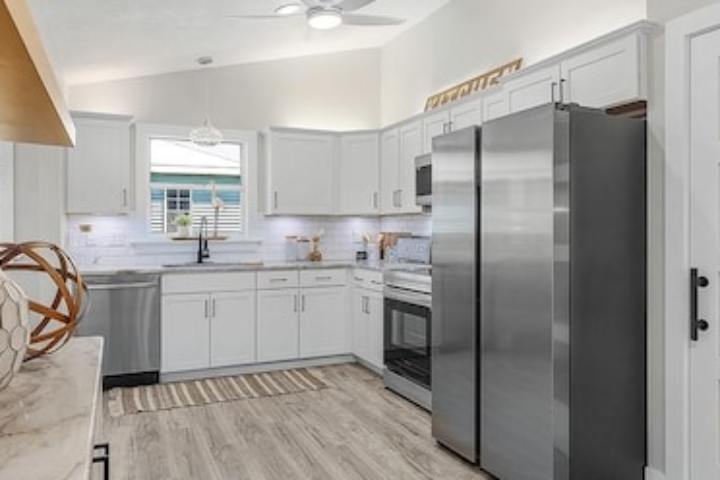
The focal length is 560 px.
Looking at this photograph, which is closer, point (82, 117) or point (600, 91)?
point (600, 91)

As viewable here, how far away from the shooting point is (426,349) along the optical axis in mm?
3934

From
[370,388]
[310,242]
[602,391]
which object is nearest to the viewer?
[602,391]

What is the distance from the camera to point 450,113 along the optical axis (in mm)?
4364

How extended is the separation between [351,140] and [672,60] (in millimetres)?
3408

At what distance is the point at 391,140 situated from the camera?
5.28 metres

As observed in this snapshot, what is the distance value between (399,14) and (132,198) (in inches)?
115

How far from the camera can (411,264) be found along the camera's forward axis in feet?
17.1

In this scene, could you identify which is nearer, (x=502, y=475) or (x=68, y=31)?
(x=502, y=475)

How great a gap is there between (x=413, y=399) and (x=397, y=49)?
3.49 meters

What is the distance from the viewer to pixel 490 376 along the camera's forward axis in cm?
285

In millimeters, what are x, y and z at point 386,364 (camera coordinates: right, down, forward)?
(200, 990, 4436)

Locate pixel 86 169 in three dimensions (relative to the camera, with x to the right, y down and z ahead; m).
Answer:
(-2.31, -0.60, 4.63)

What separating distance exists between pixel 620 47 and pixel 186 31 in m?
3.04

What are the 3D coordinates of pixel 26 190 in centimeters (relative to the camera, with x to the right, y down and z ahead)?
(-240, -35, 393)

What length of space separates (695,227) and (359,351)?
320 centimetres

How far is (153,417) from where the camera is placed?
3721mm

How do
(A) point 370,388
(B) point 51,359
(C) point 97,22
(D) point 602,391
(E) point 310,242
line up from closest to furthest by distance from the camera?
(B) point 51,359
(D) point 602,391
(C) point 97,22
(A) point 370,388
(E) point 310,242

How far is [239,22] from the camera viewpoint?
4.28 meters

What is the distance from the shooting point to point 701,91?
2447mm

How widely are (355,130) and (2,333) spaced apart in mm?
4945

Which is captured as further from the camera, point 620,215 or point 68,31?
point 68,31

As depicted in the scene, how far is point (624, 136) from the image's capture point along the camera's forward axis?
103 inches
